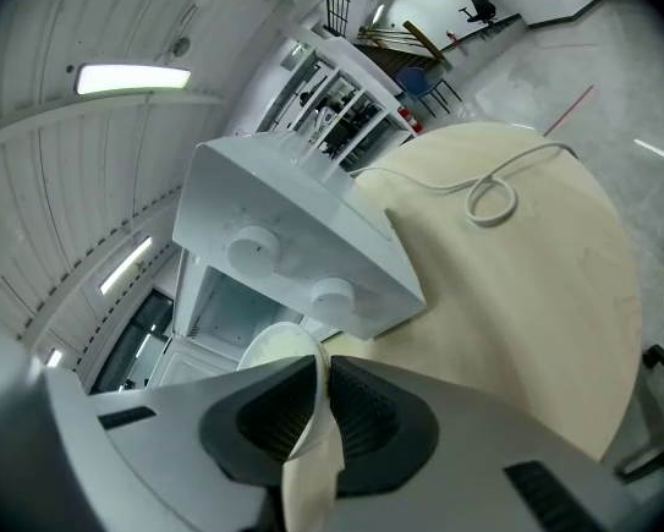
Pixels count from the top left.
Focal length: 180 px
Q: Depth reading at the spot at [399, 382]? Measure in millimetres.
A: 73mm
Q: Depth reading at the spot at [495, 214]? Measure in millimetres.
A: 179mm
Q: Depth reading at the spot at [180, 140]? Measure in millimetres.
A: 2041mm
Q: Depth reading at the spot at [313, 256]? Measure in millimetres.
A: 140mm
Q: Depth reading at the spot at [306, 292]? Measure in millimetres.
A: 169mm
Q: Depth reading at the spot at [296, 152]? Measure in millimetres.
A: 203mm
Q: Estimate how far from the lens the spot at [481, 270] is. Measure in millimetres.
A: 171mm
